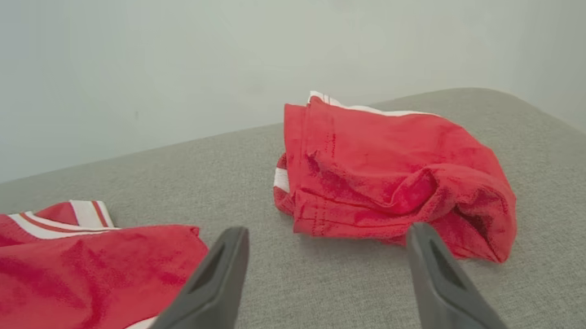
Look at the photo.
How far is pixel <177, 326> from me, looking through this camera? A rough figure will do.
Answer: Looks like 79 mm.
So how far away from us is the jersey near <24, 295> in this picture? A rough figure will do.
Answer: It's 241 mm away.
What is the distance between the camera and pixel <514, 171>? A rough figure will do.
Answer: Depth: 312 mm.
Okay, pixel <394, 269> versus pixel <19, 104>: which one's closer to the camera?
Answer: Pixel <394, 269> is closer.
